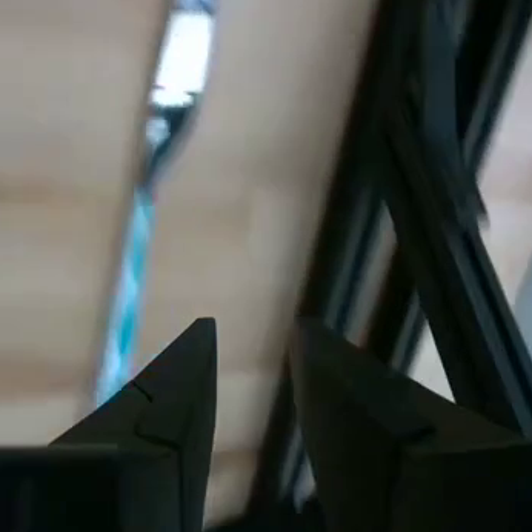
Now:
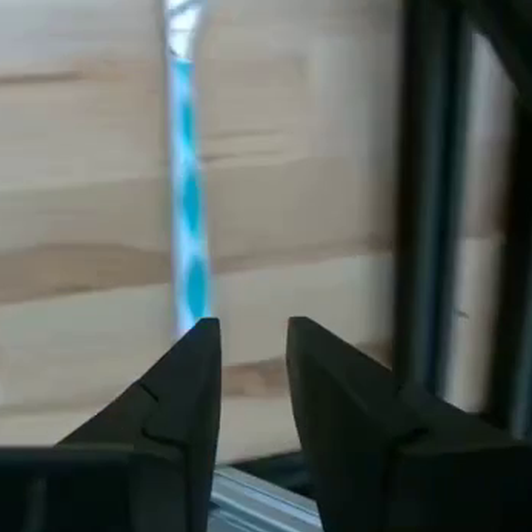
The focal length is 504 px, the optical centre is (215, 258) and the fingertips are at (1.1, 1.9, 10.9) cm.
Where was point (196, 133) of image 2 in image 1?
[145, 266]
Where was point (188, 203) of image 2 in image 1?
[120, 324]
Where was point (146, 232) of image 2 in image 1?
[73, 349]
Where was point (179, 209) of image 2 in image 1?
[109, 330]
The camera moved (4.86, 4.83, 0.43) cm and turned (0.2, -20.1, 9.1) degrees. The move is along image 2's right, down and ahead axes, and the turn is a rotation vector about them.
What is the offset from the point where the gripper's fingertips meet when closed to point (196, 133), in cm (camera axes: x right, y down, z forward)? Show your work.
Same point in image 1: (145, 266)
Lens distortion: small
Without the rotation = (145, 266) rotated by (-0.2, 20.1, -9.1) degrees = (325, 265)
Disparity in y = 265 − 133 = 132 px
Pixels from centre = 265 − 258 = 7 px
Depth = (focal length × move down − pixels from centre × move ahead) / disparity = (504 × 4.83 − 7 × 0.43) / 132 = (2434.32 − 3.01) / 132 = 2431.31 / 132 = 18.4 cm
Right of the camera = (x − centre x) × depth / focal length = (196 − 215) × 18.4 / 504 = -0.7 cm
Down from the camera = (y − centre y) × depth / focal length = (133 − 258) × 18.4 / 504 = -4.6 cm
Offset = (right, down, depth) − fingertips = (-0.7, -4.6, 18.4) − (1.1, 1.9, 10.9) = (-1.8, -6.5, 7.5) cm
Would the fingertips close on that exact spot? no
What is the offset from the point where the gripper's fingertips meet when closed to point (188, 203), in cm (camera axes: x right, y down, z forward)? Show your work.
Same point in image 1: (120, 324)
Lens distortion: small
Without the rotation = (120, 324) rotated by (-0.2, 20.1, -9.1) degrees = (310, 326)
Disparity in y = 326 − 203 = 123 px
Pixels from centre = 326 − 258 = 68 px
Depth = (focal length × move down − pixels from centre × move ahead) / disparity = (504 × 4.83 − 68 × 0.43) / 123 = (2434.32 − 29.24) / 123 = 2405.08 / 123 = 19.6 cm
Right of the camera = (x − centre x) × depth / focal length = (188 − 215) × 19.6 / 504 = -1.1 cm
Down from the camera = (y − centre y) × depth / focal length = (203 − 258) × 19.6 / 504 = -2.1 cm
Offset = (right, down, depth) − fingertips = (-1.1, -2.1, 19.6) − (1.1, 1.9, 10.9) = (-2.2, -4.0, 8.7) cm
Would the fingertips close on that exact spot? no
